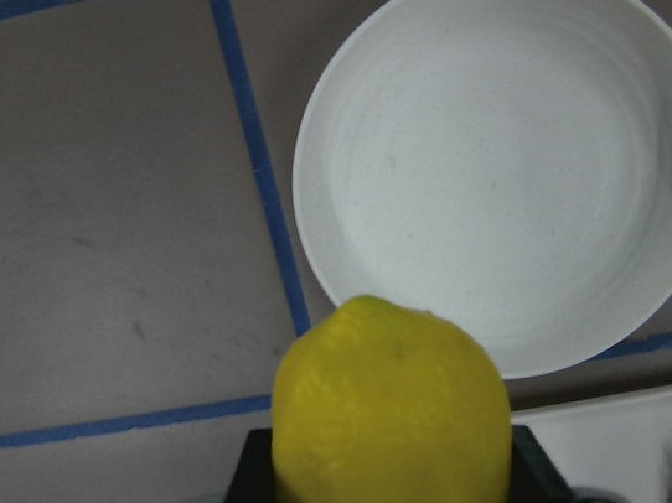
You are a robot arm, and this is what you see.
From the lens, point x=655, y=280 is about 11.2 inches away.
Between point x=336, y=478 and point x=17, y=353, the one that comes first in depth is point x=336, y=478.
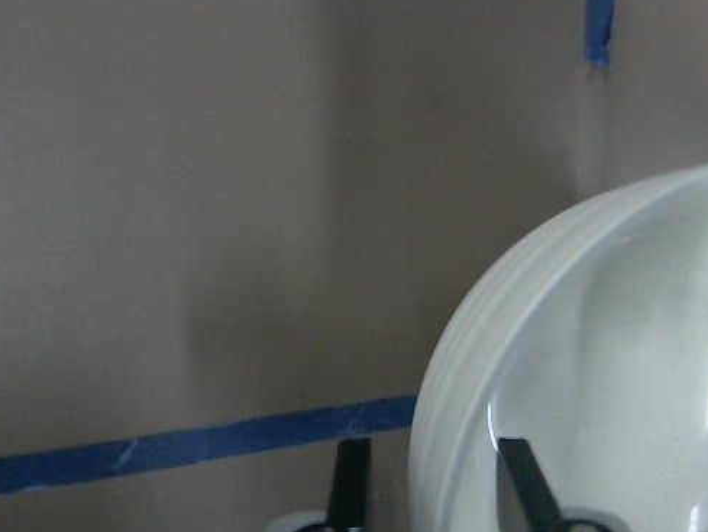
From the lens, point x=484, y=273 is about 7.7 inches away.
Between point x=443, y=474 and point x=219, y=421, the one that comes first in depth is point x=443, y=474.
